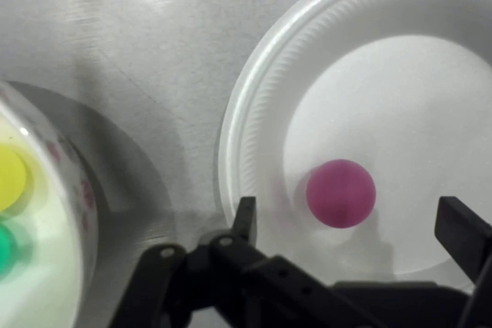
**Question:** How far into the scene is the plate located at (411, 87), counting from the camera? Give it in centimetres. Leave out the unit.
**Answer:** 20.4

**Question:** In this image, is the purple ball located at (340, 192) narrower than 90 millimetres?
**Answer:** Yes.

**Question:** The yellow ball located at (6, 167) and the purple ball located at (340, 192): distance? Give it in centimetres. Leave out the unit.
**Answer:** 17.5

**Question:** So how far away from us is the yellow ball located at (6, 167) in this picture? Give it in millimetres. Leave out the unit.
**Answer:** 170

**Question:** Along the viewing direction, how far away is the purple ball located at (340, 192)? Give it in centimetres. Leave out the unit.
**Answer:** 19.0

